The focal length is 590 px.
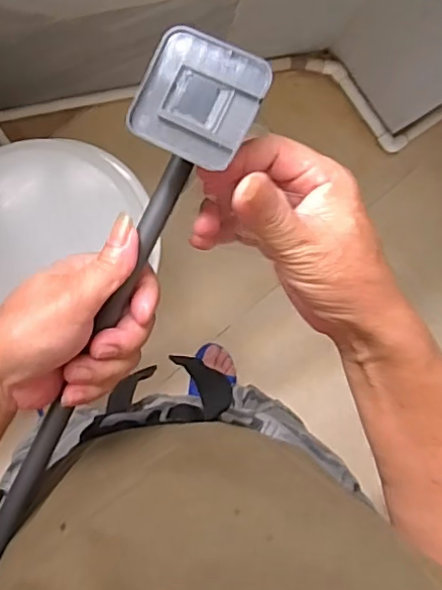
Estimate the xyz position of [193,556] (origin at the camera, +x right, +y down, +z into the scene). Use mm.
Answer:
(-17, 128, 305)

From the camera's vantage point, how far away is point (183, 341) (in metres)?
1.44

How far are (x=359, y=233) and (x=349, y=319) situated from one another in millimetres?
47

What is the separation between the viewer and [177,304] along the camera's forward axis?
1.43m

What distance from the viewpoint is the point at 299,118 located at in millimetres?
1388

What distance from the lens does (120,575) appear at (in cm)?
28.7

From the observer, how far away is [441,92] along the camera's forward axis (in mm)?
1220

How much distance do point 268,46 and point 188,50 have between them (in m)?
1.06

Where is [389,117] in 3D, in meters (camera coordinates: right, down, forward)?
(0.376, -0.419, 1.402)

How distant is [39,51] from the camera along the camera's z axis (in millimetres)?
1022

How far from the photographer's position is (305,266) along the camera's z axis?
0.32 metres

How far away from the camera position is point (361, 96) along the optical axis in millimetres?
1421

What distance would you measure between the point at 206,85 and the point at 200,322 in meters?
1.15

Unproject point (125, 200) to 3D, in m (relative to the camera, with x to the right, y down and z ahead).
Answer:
(-0.159, -0.157, 0.926)

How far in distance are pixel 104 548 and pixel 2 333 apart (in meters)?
0.12

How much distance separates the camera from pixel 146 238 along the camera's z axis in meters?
0.35

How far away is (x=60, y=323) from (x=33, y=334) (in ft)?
0.05
